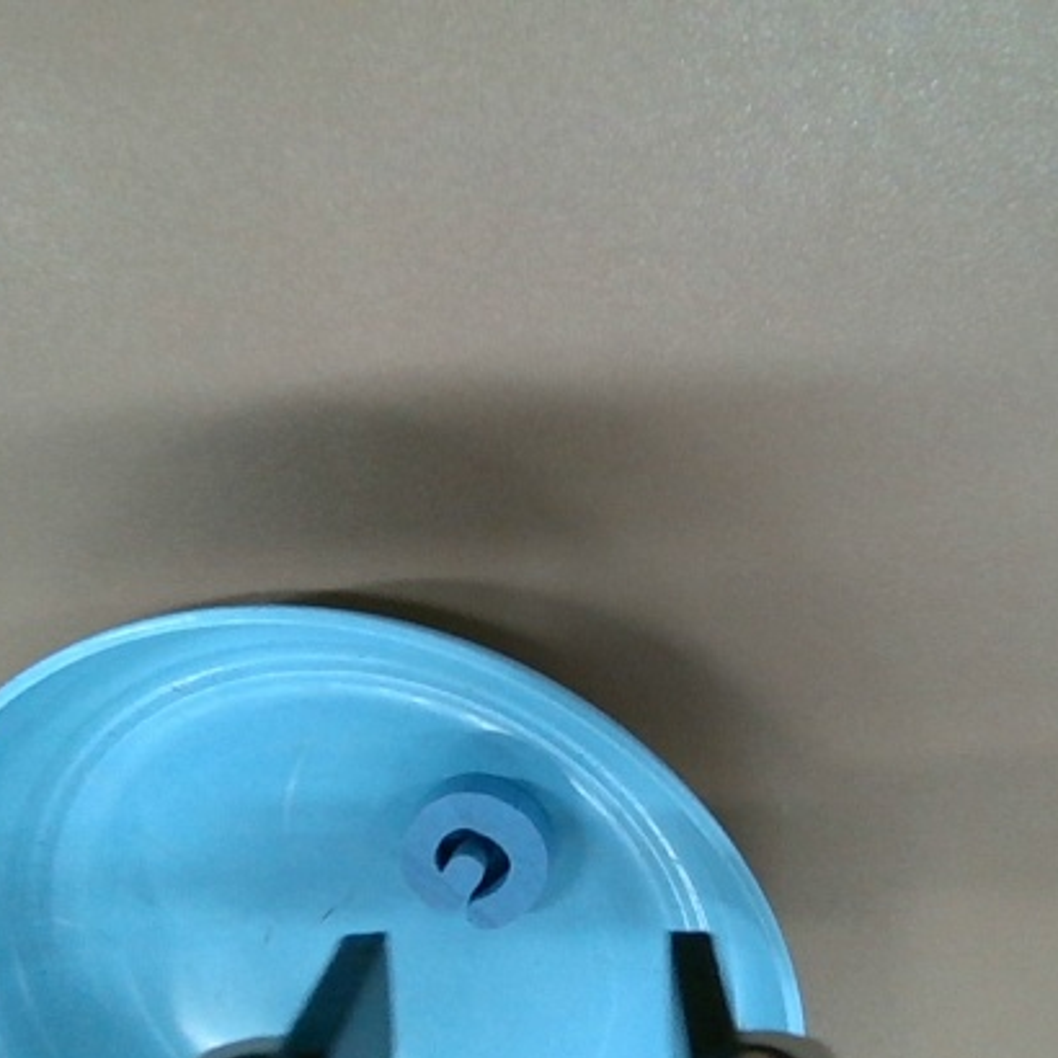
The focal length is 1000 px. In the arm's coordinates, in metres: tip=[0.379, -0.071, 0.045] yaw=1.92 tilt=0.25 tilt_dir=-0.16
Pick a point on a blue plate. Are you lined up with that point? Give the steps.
Blue plate: pixel (153, 832)
Going straight down, the gripper lands at: (562, 844)
Gap right in the image: about -0.092 m
Gap up in the image: about -0.004 m
Image right, in the arm's axes = (cos(yaw), sin(yaw)) = (cos(1.92), sin(1.92)) = (-0.342, 0.940)
Image up, in the arm's axes = (-sin(yaw), cos(yaw)) = (-0.940, -0.342)
Move = gap right * image right + gap up * image up = -0.092 * (-0.342, 0.940) + (-0.004) * (-0.940, -0.342) = (0.035, -0.085) m
Target = tip + move = (0.379, -0.071) + (0.035, -0.085) = (0.414, -0.156) m
Length of the move = sqrt(0.035^2 + (-0.085)^2) = 0.092 m
Lined up (within 0.02 m)? 0.092 >= 0.02, so no
